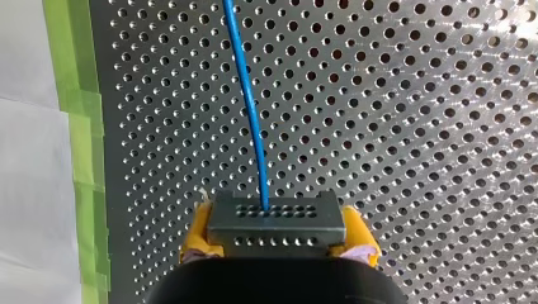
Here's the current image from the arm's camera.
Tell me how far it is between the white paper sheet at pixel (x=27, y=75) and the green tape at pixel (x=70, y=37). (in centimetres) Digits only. 7.3
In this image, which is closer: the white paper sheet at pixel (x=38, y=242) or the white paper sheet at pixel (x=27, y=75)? white paper sheet at pixel (x=27, y=75)
